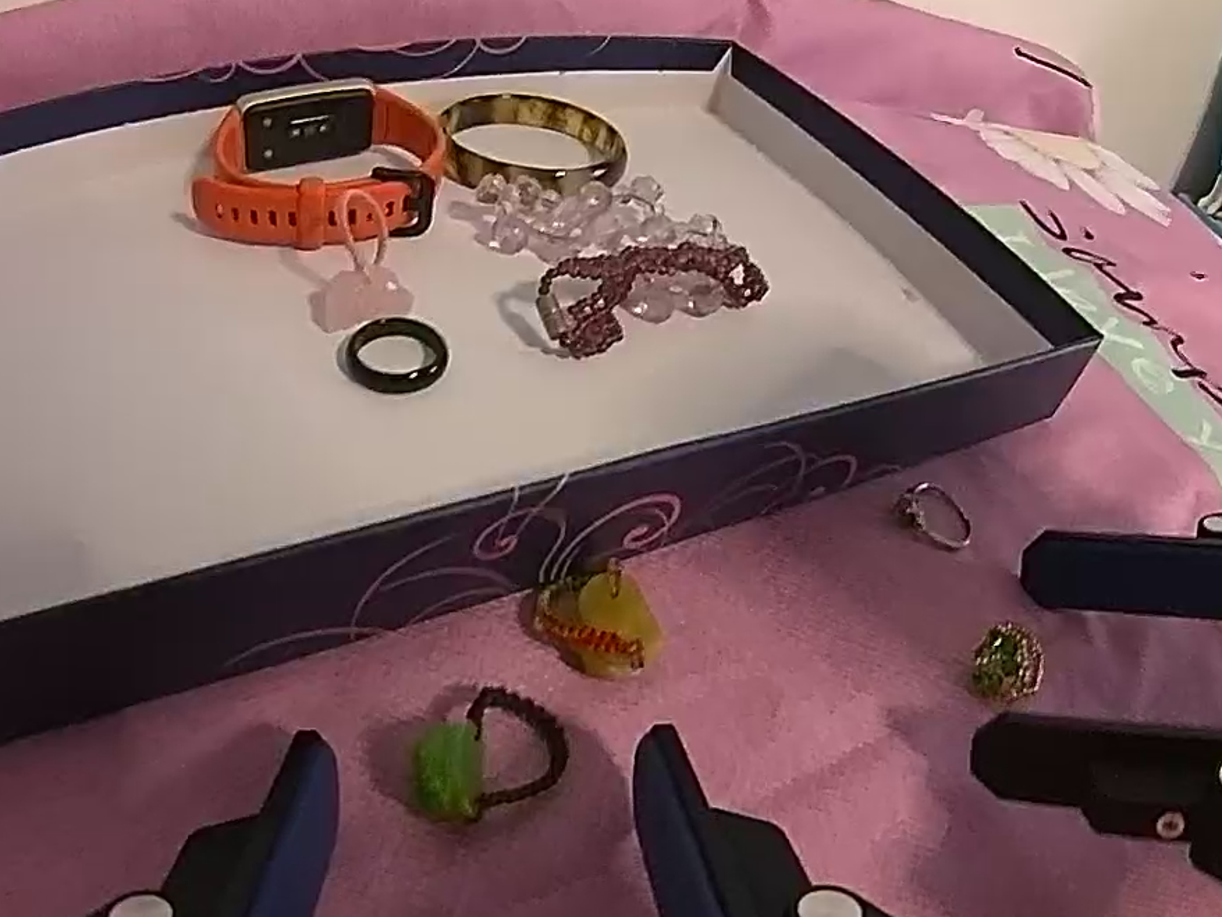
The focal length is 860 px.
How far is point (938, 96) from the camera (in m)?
0.412
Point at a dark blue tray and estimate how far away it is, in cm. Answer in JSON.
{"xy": [756, 483], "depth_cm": 15.7}
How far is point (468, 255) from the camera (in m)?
0.214
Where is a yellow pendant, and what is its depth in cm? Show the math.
Position in the image: (599, 626)
Edge pixels: (575, 578), (616, 678)
Span in the image = sqrt((616 - 575)**2 + (678 - 578)**2) = 108 px
True span ~ 1.8 cm
Distance = focal length * true span / span in the image = 860 * 1.8 / 108 = 14.3 cm
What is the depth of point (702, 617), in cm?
15.5
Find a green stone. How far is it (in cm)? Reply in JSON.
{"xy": [1006, 663], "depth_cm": 14.4}
